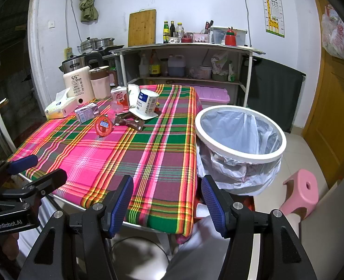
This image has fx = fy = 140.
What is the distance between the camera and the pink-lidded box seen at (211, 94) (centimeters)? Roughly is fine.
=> The depth is 105 cm.
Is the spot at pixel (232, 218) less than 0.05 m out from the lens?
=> No
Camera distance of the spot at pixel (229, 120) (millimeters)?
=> Around 420 mm.
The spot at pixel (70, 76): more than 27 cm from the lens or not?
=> Yes
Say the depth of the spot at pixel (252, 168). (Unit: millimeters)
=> 250 mm, roughly.
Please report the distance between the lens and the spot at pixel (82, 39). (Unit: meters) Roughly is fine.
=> The depth is 1.14 m.
